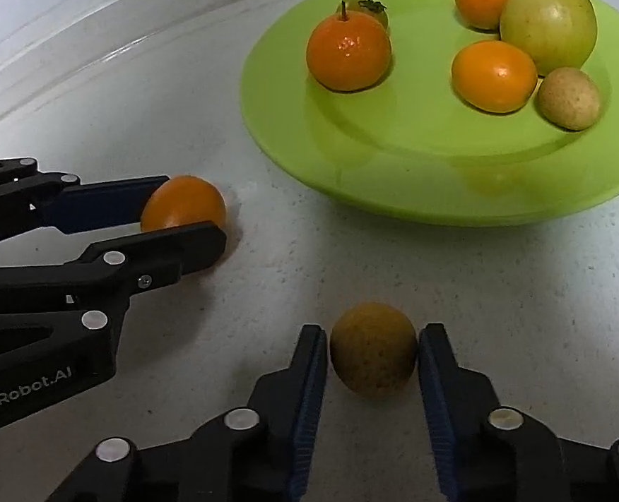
Input: Which is farther out, the surface at (x=303, y=7) or the surface at (x=164, y=215)? Format: JSON
Output: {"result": "surface at (x=303, y=7)"}
Input: Which is farther out, the surface at (x=425, y=11) or the surface at (x=42, y=66)? Format: JSON
Output: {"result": "surface at (x=42, y=66)"}
Input: Which is farther out, the surface at (x=401, y=289) or the surface at (x=136, y=129)? Format: JSON
Output: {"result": "surface at (x=136, y=129)"}
Input: Length of the straight line joining the surface at (x=136, y=129) and the surface at (x=124, y=363), in inches? Format: JSON
Output: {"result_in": 5.7}
Input: Depth to the surface at (x=124, y=363), please. Answer in inches. Format: JSON
Output: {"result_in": 6.2}
Input: what is distance between the surface at (x=164, y=215) and the surface at (x=303, y=7)
Answer in inches. Format: JSON
Output: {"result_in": 6.4}
